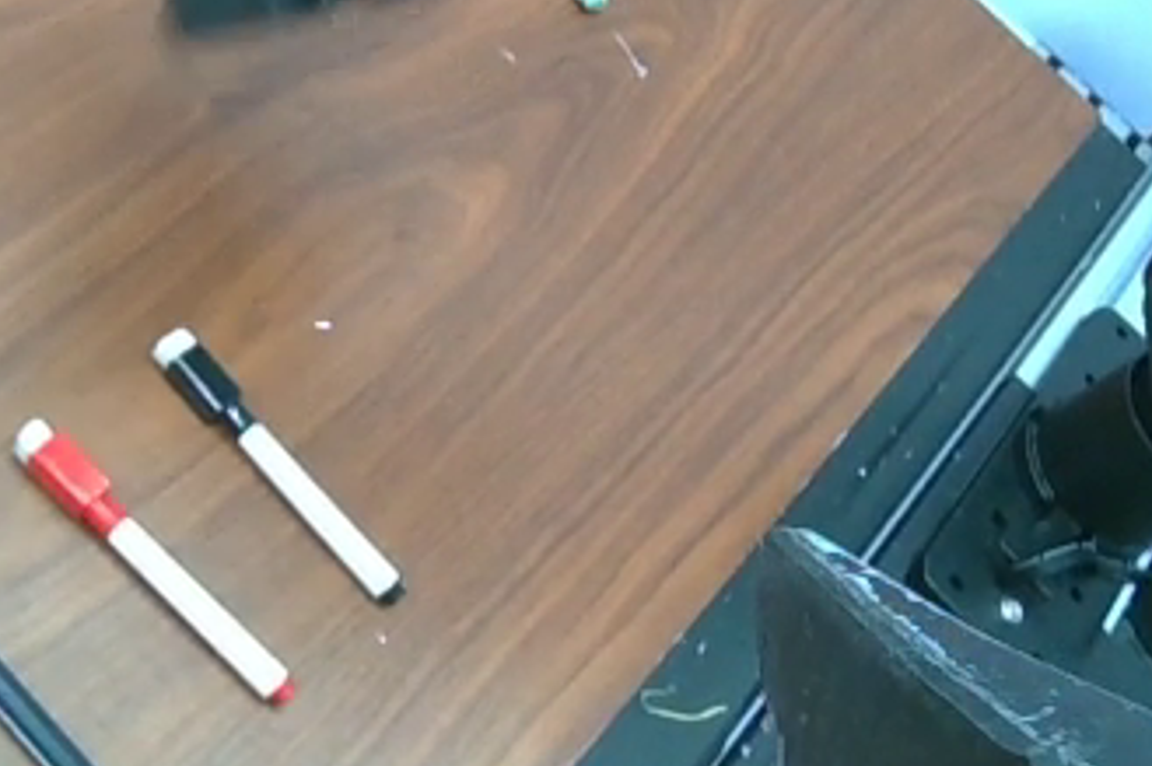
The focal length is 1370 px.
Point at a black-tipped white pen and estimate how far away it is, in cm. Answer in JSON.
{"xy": [208, 389], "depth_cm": 43.5}
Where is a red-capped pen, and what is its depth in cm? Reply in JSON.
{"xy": [50, 459], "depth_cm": 40.2}
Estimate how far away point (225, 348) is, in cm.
45.6
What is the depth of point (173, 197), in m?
0.48
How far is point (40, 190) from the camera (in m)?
0.46
